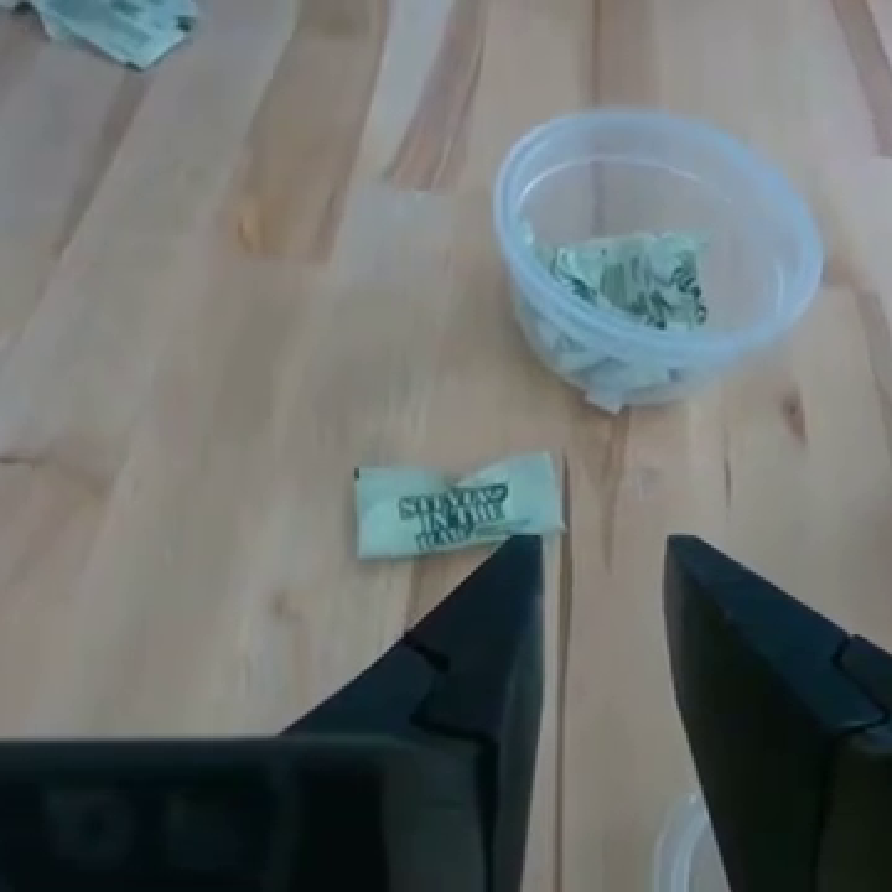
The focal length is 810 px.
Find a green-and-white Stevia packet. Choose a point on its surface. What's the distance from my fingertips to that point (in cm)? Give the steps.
Where the fingertips would meet: pixel (624, 579), depth ≈ 10.9 cm
Green-and-white Stevia packet: pixel (427, 511), depth ≈ 23.8 cm
Ahead = object depth - fingertip depth = 23.8 - 10.9 = 12.9 cm
Right of the fingertips ≈ -4.5 cm
Down from the fingertips ≈ 0.2 cm
Distance = √(ahead² + right² + down²) = √(12.9² + (-4.5)² + 0.2²) = 13.7 cm
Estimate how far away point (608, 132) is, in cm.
27.7
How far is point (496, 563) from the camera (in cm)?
9.5
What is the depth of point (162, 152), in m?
0.30
